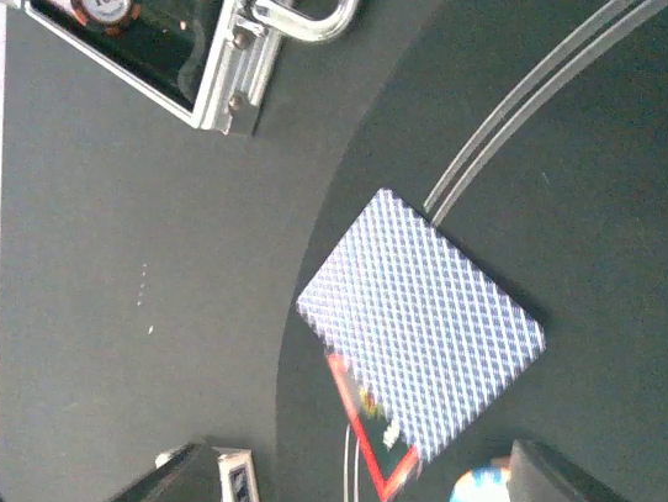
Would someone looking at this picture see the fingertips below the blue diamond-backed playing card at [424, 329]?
yes

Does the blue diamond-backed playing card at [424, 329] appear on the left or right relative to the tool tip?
right

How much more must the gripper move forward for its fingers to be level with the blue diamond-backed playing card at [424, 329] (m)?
0.084

